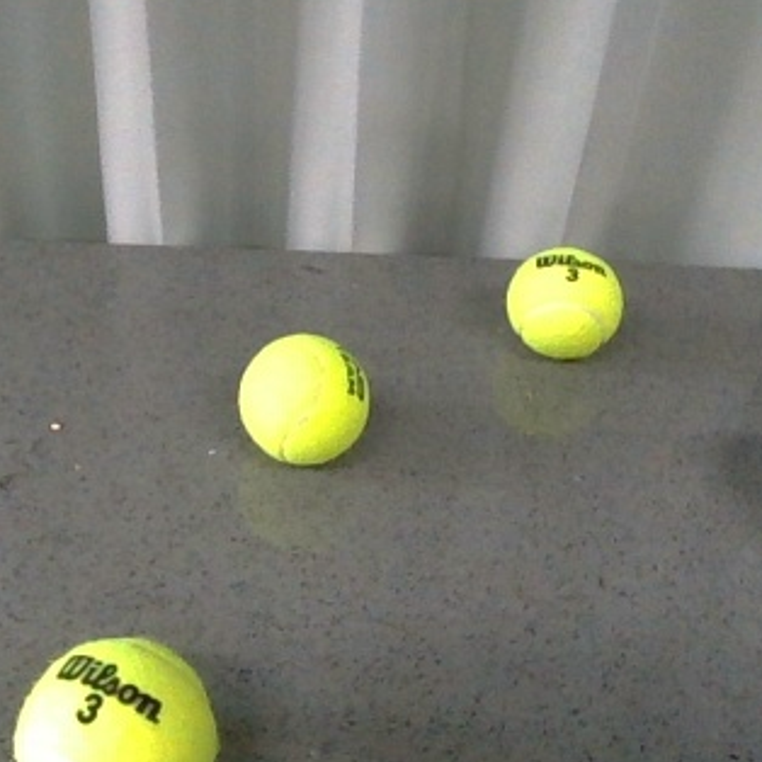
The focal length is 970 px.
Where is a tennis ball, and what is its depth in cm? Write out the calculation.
Location: (304, 394)
Endpoints: (257, 353), (350, 446)
Size in the image = √((350 - 257)² + (446 - 353)²) = 132 px
Real size ≈ 6.6 cm
Depth = focal length · real size / size in the image = 970 · 6.6 / 132 = 48.5 cm
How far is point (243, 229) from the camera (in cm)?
71.9
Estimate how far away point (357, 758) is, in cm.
36.8
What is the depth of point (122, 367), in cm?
57.2
